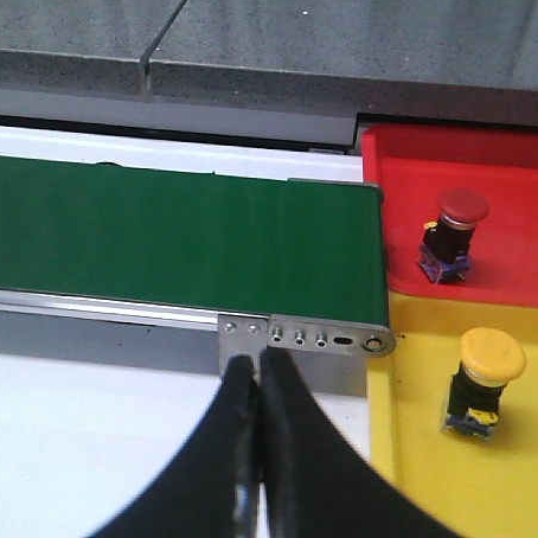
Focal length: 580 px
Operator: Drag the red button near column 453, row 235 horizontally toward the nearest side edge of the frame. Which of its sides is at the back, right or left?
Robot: left
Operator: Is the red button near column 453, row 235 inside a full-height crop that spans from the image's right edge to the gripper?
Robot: yes
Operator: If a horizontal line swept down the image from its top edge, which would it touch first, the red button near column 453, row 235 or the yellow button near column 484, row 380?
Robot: the red button
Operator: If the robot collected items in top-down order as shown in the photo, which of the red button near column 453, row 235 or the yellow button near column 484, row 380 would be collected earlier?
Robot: the red button
